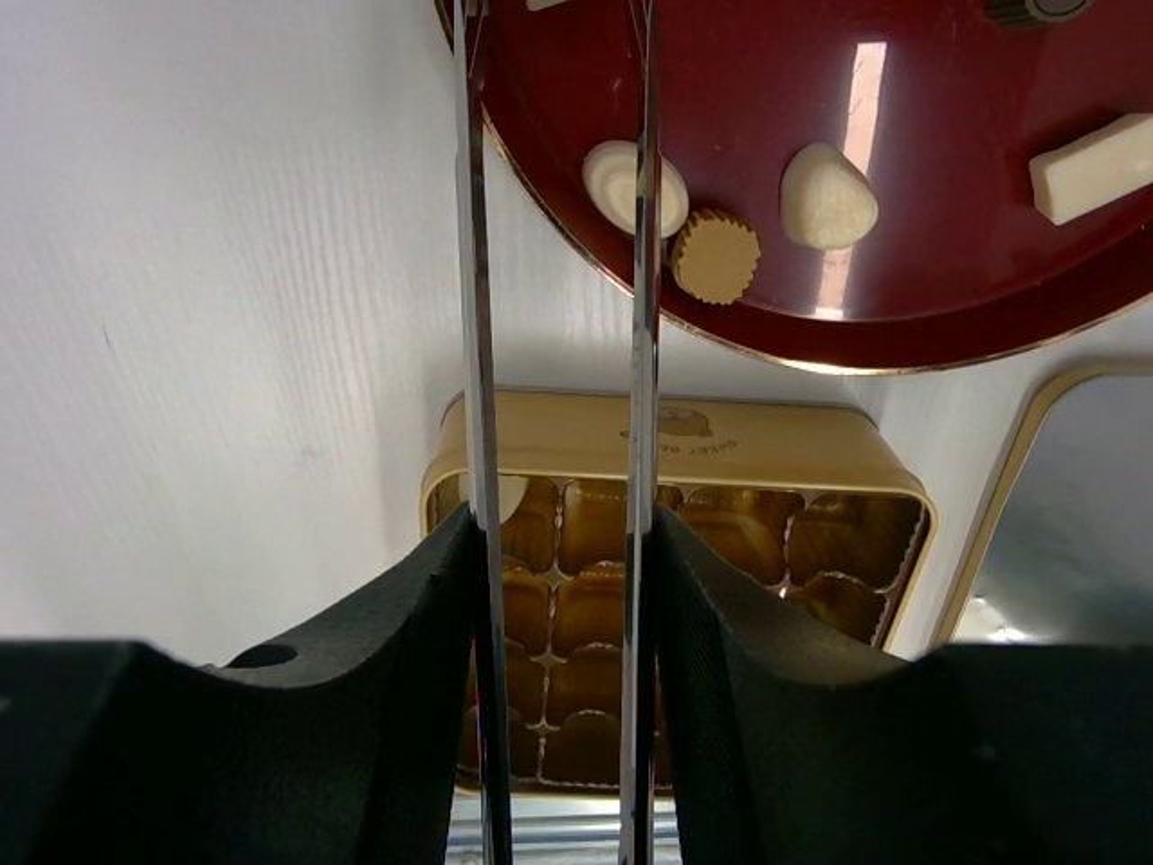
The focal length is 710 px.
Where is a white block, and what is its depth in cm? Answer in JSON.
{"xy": [1078, 179], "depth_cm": 22.4}
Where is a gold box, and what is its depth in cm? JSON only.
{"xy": [795, 491], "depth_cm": 23.9}
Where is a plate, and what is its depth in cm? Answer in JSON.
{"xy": [939, 98], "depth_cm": 22.7}
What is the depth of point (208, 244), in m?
0.250
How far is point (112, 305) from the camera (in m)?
0.260
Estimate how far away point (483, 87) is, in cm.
20.8
